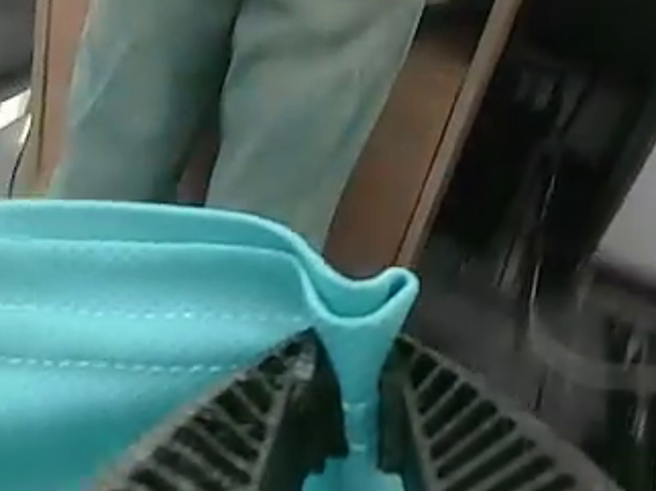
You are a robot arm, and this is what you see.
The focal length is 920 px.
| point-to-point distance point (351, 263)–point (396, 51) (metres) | 0.47 |
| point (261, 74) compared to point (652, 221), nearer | point (261, 74) |
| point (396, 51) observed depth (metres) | 0.83 |
